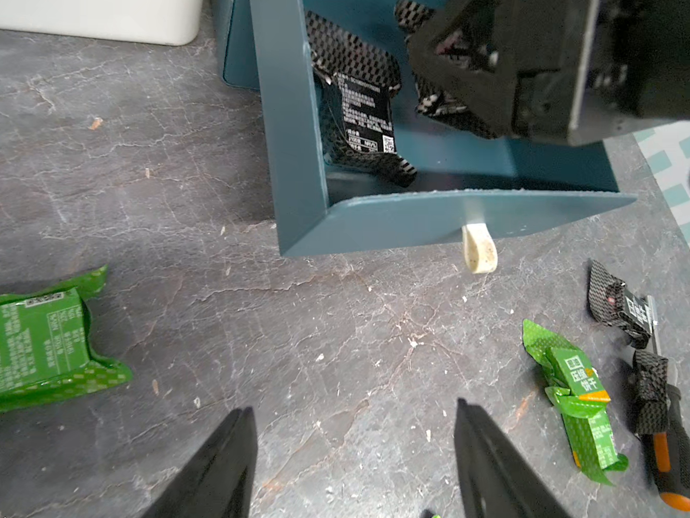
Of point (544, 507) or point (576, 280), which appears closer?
point (544, 507)

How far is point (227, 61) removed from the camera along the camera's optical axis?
0.224 m

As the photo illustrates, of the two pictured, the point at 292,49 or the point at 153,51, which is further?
the point at 153,51

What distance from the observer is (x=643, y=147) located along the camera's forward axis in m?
0.604

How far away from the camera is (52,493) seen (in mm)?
155

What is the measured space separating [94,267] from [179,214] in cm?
5.0

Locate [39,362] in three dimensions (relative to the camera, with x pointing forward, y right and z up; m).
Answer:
(0.151, -0.129, -0.040)

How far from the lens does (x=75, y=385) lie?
159 mm

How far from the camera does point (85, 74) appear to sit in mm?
208

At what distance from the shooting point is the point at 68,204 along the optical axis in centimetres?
18.6

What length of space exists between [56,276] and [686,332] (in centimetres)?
61.6

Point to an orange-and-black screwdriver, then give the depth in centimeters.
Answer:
[673, 460], 30.0 centimeters

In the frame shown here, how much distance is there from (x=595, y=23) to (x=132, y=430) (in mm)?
234

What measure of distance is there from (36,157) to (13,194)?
0.023m

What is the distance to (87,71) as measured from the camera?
0.209m

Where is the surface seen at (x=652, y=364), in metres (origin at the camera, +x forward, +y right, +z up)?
(0.315, 0.278, -0.088)

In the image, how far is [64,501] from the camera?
156 millimetres

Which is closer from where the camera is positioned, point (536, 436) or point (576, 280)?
point (536, 436)
